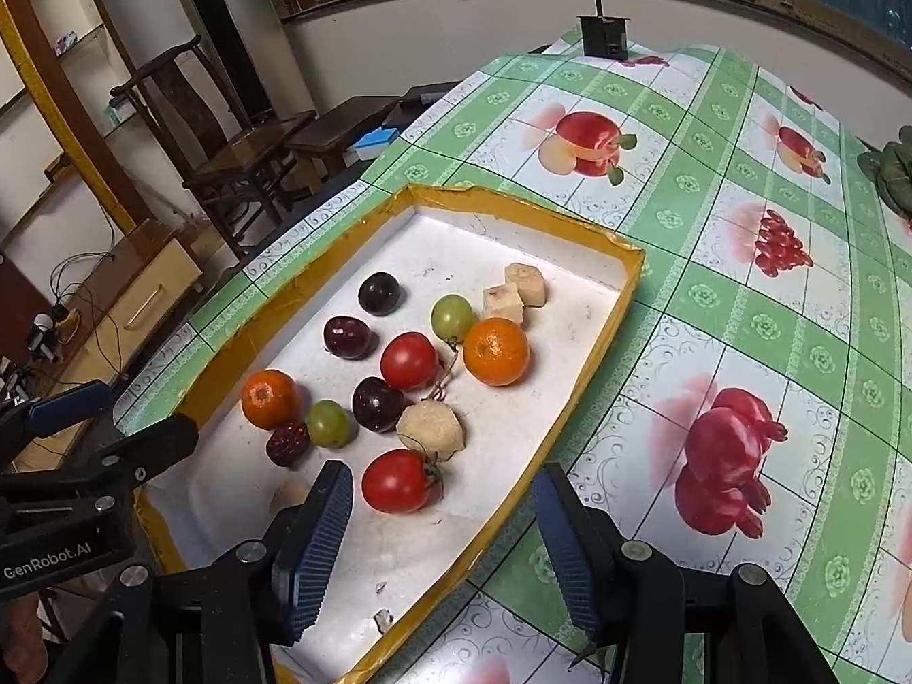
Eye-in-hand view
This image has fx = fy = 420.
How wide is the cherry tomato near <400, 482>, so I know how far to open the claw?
1.3in.

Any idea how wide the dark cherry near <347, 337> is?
1.2in.

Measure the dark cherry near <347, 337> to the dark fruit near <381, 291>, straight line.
1.5in.

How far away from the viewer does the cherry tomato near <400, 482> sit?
7.3in.

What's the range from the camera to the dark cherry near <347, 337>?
9.6in.

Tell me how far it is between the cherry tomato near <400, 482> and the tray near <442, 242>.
7.2in.

